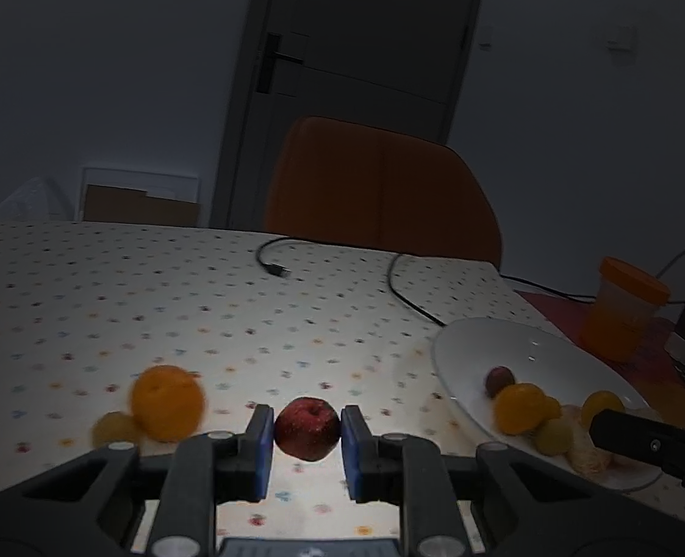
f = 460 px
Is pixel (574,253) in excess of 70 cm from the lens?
yes
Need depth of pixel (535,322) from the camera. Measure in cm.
about 50.5 cm
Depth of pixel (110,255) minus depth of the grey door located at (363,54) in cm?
about -116.4 cm
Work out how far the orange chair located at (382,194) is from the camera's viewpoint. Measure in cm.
about 77.3 cm
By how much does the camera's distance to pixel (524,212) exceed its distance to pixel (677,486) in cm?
about 105.8 cm
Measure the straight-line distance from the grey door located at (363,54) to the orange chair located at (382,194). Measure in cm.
about 106.2 cm
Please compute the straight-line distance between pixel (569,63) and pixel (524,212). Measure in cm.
about 49.4 cm
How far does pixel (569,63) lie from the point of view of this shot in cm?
about 111.8 cm
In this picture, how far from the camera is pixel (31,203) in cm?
about 126.7 cm
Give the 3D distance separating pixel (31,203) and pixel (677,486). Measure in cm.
about 171.9 cm
